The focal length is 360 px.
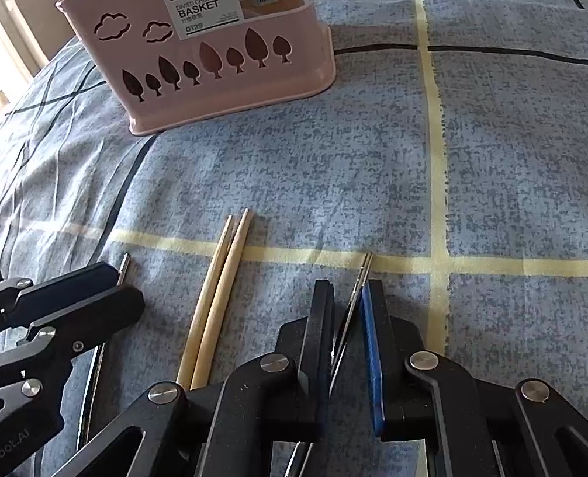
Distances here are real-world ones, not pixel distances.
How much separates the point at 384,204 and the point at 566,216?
7.8 cm

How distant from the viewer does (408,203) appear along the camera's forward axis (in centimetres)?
14.0

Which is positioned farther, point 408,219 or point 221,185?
point 221,185

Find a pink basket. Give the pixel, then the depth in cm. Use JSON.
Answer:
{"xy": [301, 79], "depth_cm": 19.4}

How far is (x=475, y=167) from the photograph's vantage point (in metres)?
0.14

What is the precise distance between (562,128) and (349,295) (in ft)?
0.44

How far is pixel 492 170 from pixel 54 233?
248mm

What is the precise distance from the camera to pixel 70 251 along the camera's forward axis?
180mm

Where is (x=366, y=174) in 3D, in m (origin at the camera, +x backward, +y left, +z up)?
(-0.153, -0.031, 0.028)

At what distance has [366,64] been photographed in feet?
0.65

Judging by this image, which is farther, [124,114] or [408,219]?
[124,114]

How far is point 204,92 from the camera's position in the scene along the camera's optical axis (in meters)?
0.20

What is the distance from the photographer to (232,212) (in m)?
0.16

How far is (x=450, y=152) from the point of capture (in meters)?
0.15

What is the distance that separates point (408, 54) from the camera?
0.20 metres

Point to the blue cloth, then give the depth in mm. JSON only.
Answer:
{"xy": [551, 173], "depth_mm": 126}

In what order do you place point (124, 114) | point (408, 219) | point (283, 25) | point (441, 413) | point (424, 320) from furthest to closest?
point (124, 114) → point (283, 25) → point (408, 219) → point (424, 320) → point (441, 413)

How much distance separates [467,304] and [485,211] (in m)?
0.04

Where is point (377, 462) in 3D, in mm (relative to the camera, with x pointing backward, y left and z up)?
(-96, -23, -72)
